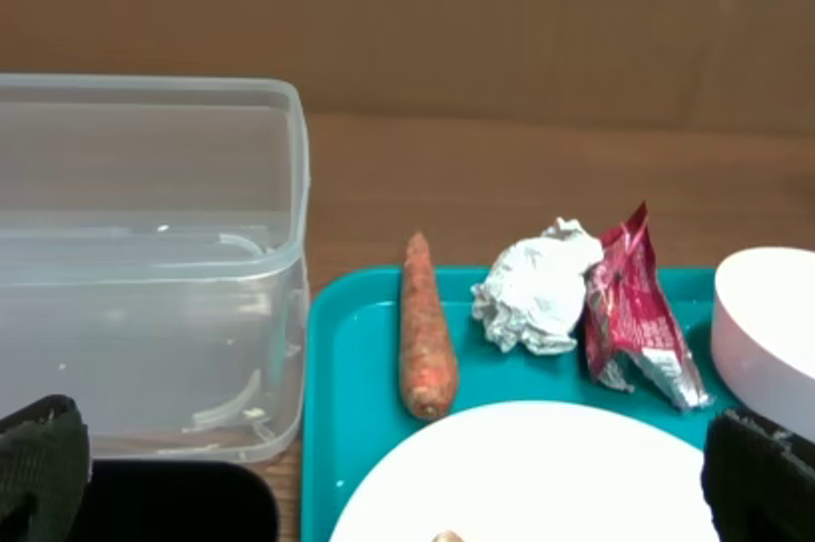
If the gripper closed right now aiming at the white tissue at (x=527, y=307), on which side of the gripper, from the camera's view, would the white tissue be left behind, left or right?
=> Right.
If the goal is to get the red shiny snack wrapper nearer the photo's vertical midline, should I tap its right or left side?
=> Right.
Gust hitting the red shiny snack wrapper on its centre-facing side: would it move left or right in the photo?
=> Right.
